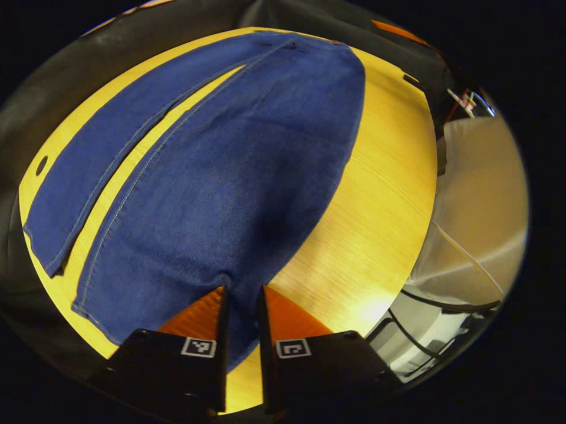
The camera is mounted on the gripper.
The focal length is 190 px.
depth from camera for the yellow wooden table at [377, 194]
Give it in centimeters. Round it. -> In camera coordinates, the yellow wooden table at [377, 194] has a depth of 15 cm.
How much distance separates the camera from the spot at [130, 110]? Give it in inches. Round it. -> Along the camera's viewing axis, the spot at [130, 110] is 6 in out.
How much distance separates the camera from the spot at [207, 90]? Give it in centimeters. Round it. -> Looking through the camera, the spot at [207, 90] is about 17 cm away.
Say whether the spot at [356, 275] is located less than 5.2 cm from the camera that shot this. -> no
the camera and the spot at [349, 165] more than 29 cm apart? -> no
